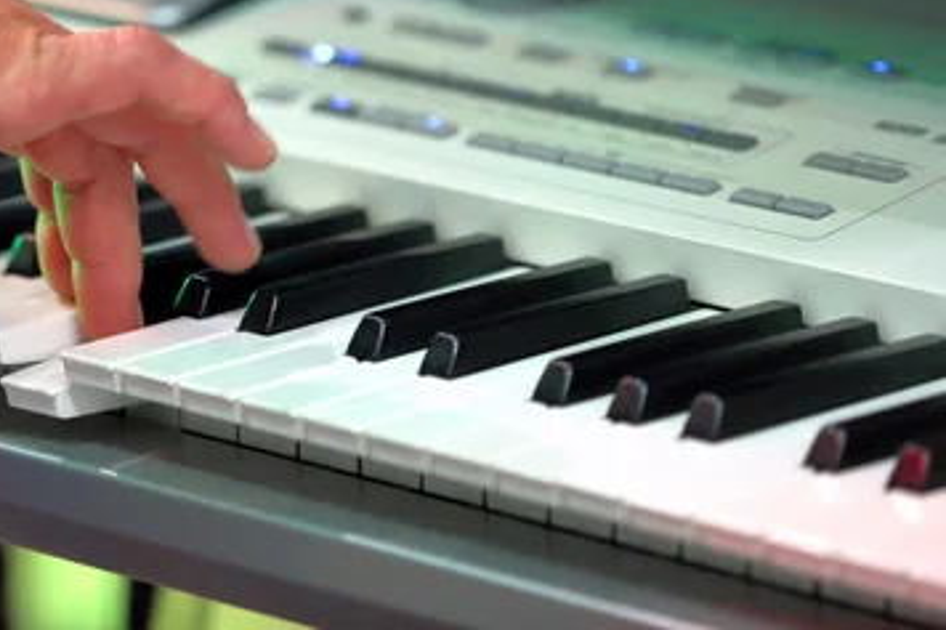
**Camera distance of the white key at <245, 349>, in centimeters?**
Approx. 111.7 centimetres.

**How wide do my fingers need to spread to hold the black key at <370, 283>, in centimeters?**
Approx. 1.3 centimetres.

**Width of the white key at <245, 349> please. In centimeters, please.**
Approx. 2.2 centimetres.

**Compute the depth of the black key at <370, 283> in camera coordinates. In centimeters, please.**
Approx. 115.6 centimetres.

